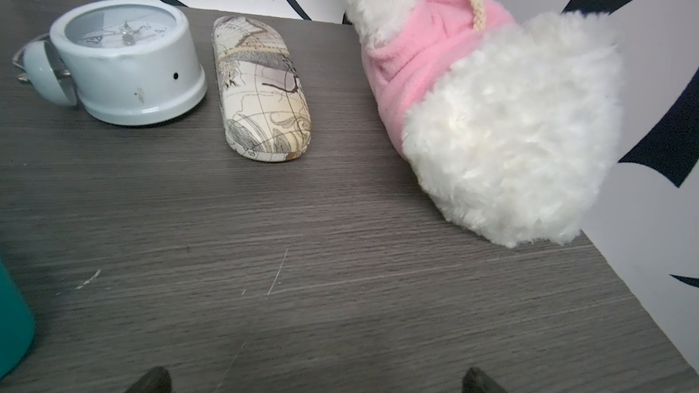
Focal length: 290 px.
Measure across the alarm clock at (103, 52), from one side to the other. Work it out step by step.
Actual size ≈ 8.6 cm
Opposite edges: (88, 4), (126, 125)
Apparent size = √((126 - 88)² + (125 - 4)²) = 127 px
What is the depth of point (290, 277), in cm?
15.9
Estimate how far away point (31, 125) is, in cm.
19.2
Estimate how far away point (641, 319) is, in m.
0.184
